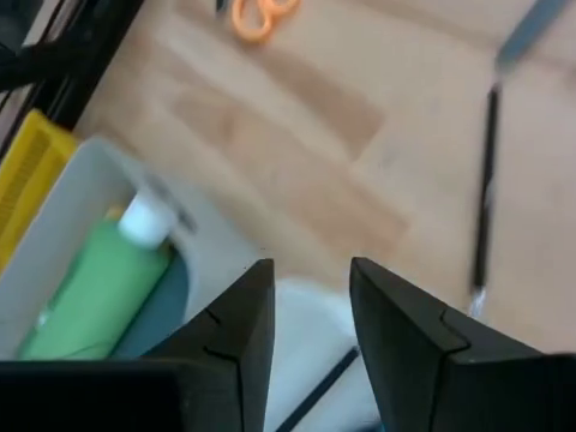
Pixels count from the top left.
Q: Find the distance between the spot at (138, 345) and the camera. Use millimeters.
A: It's 231 mm away.
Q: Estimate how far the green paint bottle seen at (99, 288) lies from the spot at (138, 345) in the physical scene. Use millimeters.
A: Roughly 43 mm.
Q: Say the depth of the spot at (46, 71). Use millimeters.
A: The camera is 351 mm from the spot at (46, 71).
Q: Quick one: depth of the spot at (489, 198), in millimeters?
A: 199 mm.
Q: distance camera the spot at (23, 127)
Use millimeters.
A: Roughly 327 mm from the viewpoint.
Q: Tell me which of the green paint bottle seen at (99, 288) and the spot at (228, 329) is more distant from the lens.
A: The more distant is the green paint bottle seen at (99, 288).
